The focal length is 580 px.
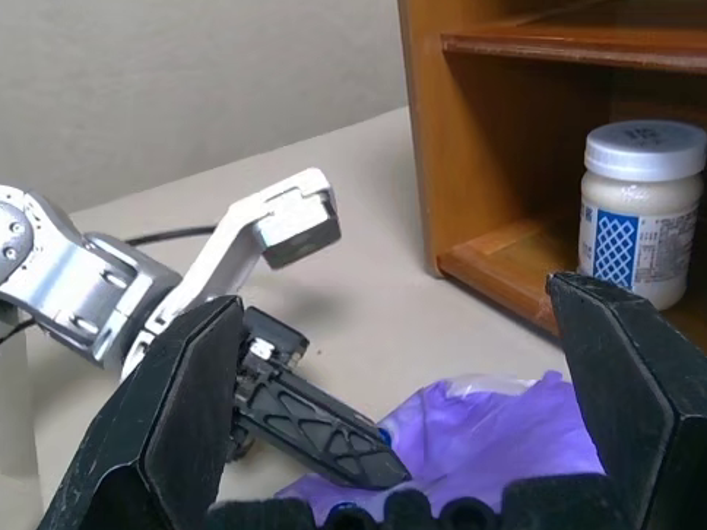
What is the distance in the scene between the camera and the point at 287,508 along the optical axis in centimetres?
6.2

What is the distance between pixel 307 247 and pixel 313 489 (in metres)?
0.106

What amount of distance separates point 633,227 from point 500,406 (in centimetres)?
12.9

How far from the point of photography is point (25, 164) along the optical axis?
78.1 centimetres

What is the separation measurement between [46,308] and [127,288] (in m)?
0.038

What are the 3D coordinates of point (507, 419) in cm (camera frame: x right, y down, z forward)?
(5.1, 5.2, 19.3)

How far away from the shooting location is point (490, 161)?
1.241 feet

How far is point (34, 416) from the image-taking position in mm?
309

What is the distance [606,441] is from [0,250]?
0.249 m

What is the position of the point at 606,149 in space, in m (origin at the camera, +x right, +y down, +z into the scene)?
(0.118, -0.054, 0.270)

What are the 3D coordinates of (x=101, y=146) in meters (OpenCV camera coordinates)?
(-0.373, -0.176, 0.823)

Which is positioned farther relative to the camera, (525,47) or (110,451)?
(525,47)

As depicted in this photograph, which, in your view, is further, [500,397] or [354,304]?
[354,304]

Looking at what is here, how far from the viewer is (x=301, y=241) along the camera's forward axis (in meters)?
0.251

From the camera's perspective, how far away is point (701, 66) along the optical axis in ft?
0.684

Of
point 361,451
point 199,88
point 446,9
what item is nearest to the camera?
point 361,451

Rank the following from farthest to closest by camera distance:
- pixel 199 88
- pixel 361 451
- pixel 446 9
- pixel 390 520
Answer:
pixel 199 88
pixel 446 9
pixel 361 451
pixel 390 520

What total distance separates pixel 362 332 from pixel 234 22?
26.45 inches

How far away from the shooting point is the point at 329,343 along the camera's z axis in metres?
0.359

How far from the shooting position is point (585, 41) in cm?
24.7

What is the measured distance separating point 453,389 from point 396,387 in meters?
0.092

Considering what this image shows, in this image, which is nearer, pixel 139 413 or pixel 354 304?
pixel 139 413

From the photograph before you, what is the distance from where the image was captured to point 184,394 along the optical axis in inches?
3.08
